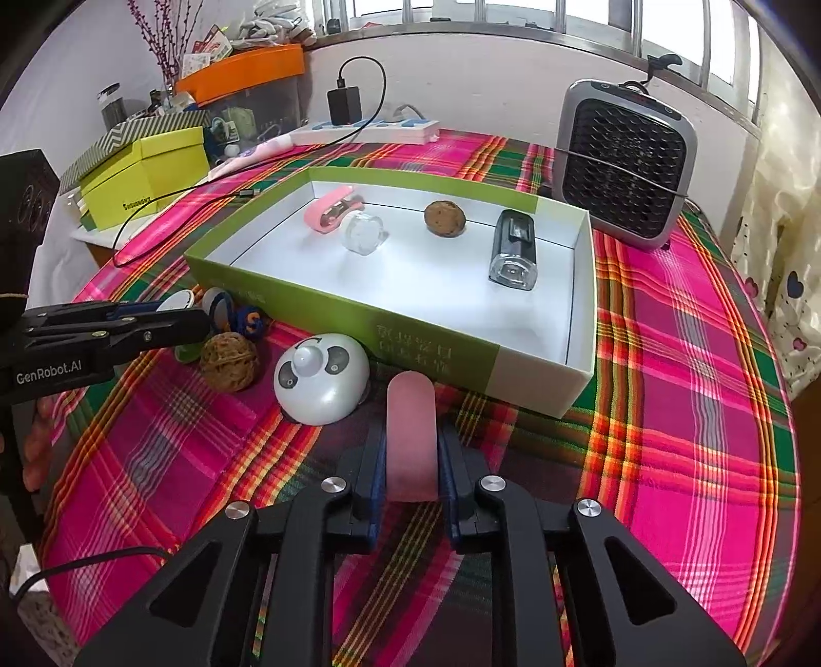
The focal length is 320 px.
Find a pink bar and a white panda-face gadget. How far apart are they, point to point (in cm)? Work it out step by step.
Pink bar: pixel (412, 436), depth: about 10.5 cm
White panda-face gadget: pixel (321, 377), depth: about 12.3 cm
Offset in the image plane: about 4.0 cm
Depth offset = 12.3 - 10.5 = 1.8 cm
Total distance = sqrt(offset in the image plane^2 + depth offset^2) = sqrt(4.0^2 + 1.8^2) = 4.4 cm
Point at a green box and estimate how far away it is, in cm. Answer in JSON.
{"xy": [288, 300], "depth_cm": 14.6}
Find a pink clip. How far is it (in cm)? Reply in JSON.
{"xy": [329, 211], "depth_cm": 21.5}
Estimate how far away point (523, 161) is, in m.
0.341
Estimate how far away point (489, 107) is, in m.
0.438
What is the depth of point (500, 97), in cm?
41.6
